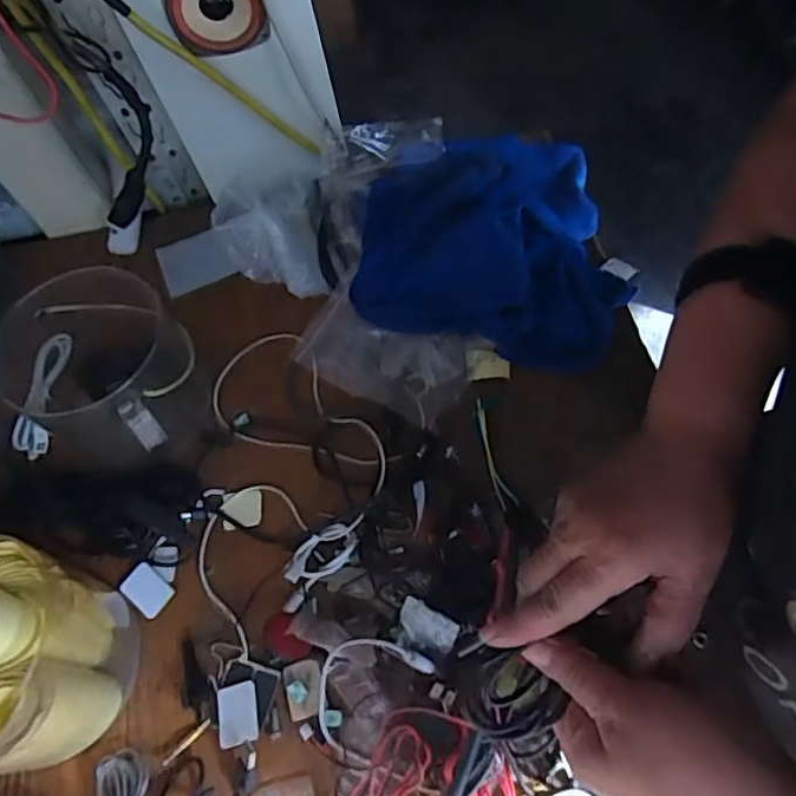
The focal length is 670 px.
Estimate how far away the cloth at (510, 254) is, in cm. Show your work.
Opposite edges: (350, 287), (635, 287)
Real size ~ 26.2 cm
Size in pixels = 635 - 350 = 285 px
Depth = focal length * real size / size in pixels = 670 * 26.2 / 285 = 61.6 cm
